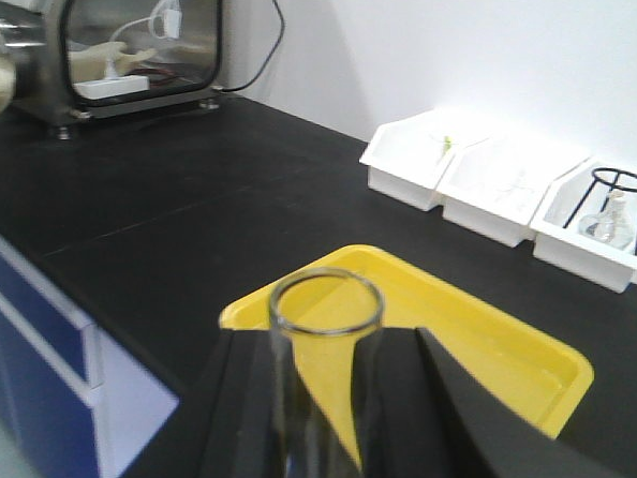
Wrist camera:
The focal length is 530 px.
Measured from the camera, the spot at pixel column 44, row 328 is 86.7 cm away.
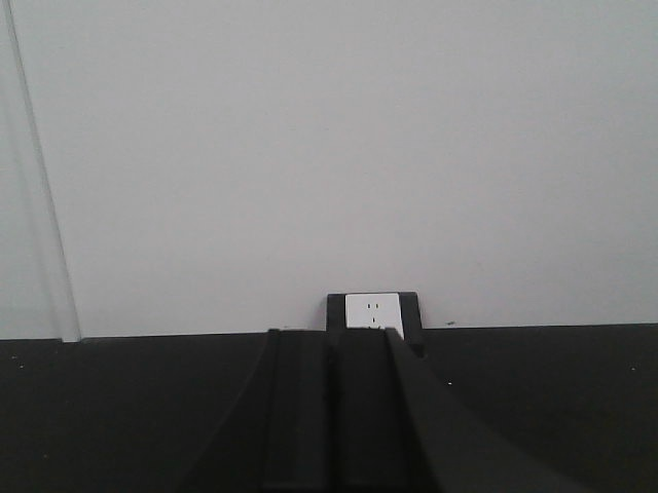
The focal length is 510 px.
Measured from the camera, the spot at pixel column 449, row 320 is 85.3 cm away.
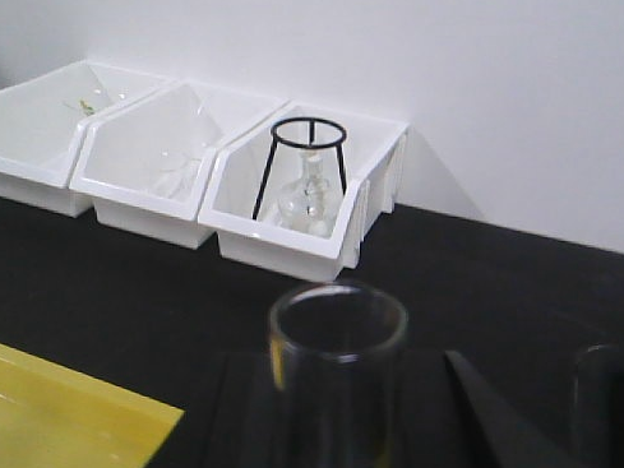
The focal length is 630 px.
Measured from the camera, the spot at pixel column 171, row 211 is 66.6 cm away.
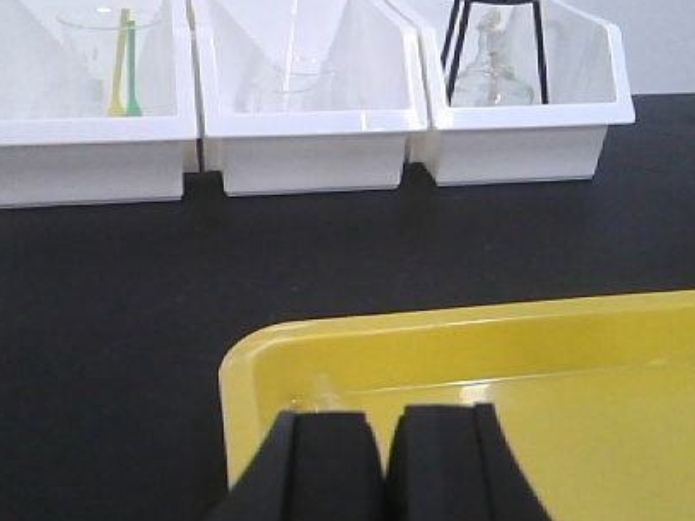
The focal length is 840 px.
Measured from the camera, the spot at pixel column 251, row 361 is 38.3 cm away.
